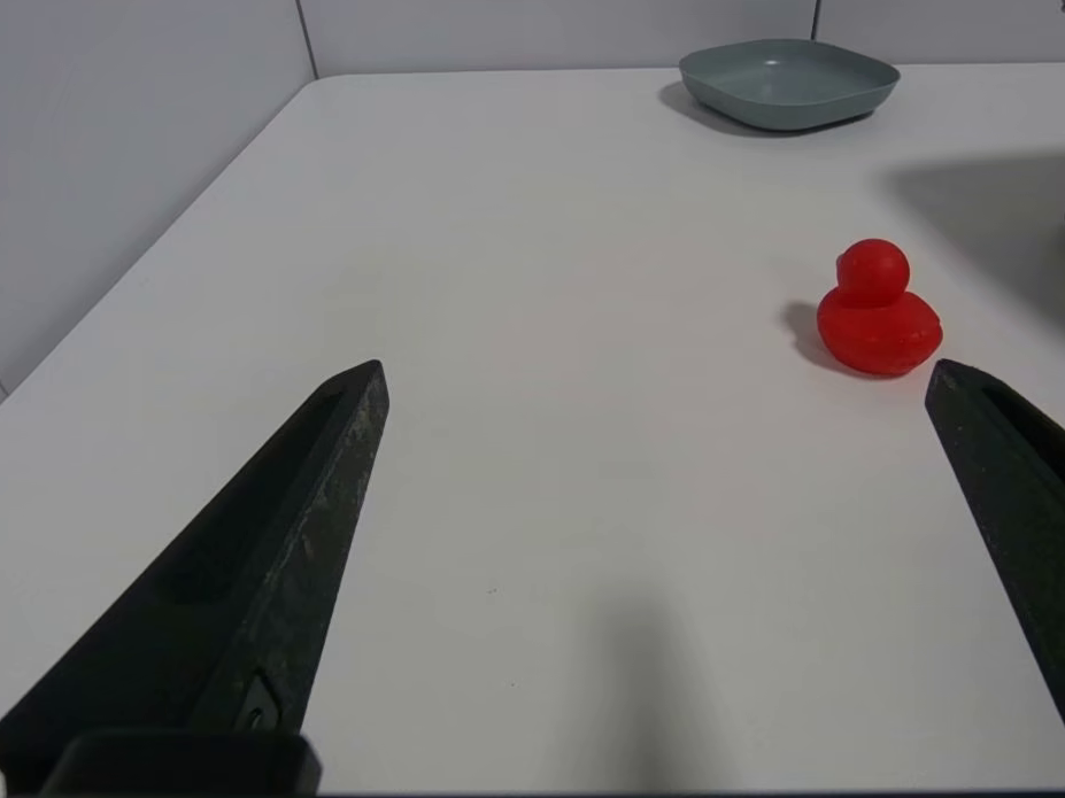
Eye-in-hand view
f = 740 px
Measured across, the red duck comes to 3.9cm.
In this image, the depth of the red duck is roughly 29.2cm.
